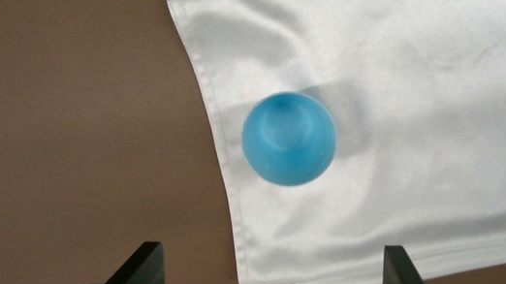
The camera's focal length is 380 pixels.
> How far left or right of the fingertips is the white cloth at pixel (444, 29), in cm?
15.1 cm to the right to line up with the white cloth at pixel (444, 29).
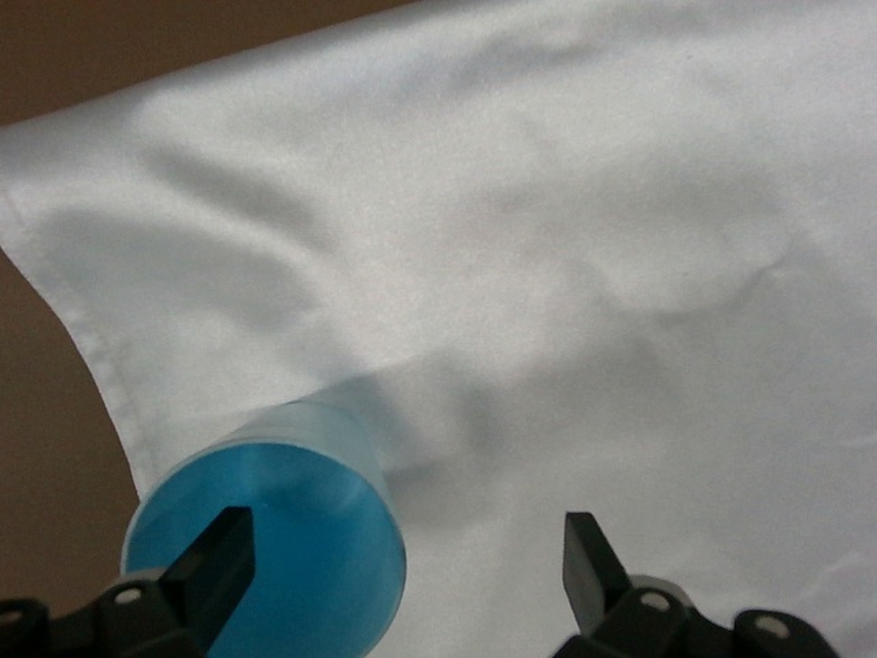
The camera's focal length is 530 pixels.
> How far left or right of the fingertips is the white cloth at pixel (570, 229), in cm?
6.2 cm to the right to line up with the white cloth at pixel (570, 229).
